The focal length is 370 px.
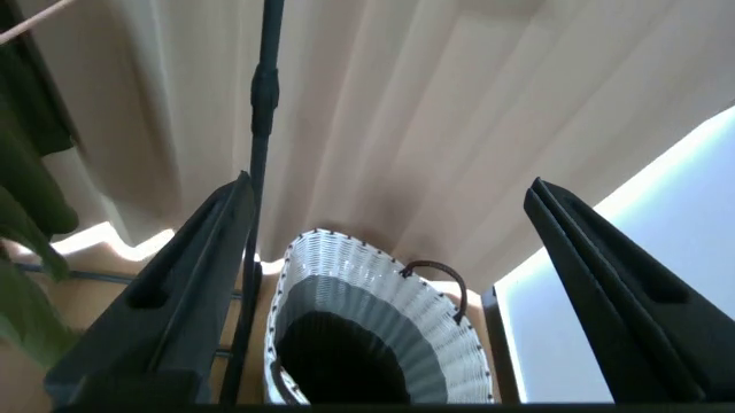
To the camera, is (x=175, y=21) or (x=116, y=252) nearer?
(x=175, y=21)

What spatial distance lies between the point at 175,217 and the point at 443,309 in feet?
2.428

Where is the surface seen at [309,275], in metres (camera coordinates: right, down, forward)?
(-0.127, 0.154, 0.836)

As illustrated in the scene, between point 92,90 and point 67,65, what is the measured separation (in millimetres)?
53

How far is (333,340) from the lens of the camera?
3.047ft

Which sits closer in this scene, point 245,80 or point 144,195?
point 245,80

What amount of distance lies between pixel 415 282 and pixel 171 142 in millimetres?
593

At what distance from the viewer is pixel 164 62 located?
618 mm

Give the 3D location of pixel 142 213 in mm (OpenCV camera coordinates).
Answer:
(-579, 17, 954)

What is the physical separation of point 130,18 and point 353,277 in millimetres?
633

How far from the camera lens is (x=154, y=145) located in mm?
775

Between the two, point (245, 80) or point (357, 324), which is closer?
point (245, 80)

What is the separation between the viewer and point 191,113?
2.350ft

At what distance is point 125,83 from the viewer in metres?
0.645

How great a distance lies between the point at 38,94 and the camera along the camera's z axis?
0.623 meters

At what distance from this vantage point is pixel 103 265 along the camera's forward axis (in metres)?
0.951

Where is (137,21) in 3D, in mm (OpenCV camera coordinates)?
(-350, -286, 559)

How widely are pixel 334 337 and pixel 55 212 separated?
2.075 feet

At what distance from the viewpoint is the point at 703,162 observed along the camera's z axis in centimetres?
63.0

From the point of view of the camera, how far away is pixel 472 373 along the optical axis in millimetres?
716

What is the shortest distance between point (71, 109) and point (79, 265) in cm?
45.7
